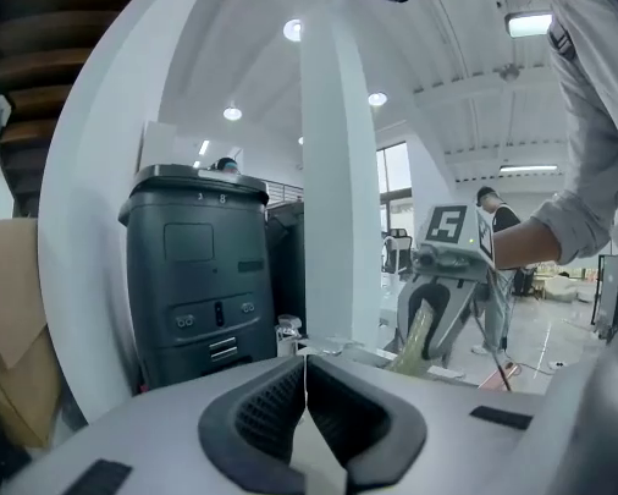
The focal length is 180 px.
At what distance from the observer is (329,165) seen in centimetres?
69.1

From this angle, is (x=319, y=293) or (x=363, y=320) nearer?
(x=363, y=320)

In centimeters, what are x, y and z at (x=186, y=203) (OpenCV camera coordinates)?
(-40.2, -15.2, 53.9)

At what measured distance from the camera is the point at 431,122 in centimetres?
217.1

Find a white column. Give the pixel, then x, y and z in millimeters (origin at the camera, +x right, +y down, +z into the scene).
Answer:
(336, 202), at (100, -166, 669)

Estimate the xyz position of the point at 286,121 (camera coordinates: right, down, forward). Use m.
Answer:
(-0.568, -3.283, 4.351)

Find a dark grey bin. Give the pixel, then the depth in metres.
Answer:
(202,275), 0.562 metres

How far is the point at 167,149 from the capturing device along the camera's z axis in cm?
133.0

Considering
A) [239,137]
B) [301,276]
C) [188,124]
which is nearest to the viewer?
[301,276]

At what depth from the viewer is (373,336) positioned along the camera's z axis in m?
0.712

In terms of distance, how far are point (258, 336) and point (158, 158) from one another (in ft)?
5.581

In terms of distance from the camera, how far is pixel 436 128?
231.0 centimetres

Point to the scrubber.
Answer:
(409, 351)

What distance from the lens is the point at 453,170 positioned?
3.540m

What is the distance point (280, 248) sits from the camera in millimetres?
1114

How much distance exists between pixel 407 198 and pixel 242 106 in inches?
182.63

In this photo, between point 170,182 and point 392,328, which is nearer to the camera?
point 170,182

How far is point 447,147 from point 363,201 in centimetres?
367.1

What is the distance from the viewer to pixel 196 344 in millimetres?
517

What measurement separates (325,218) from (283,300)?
0.615m
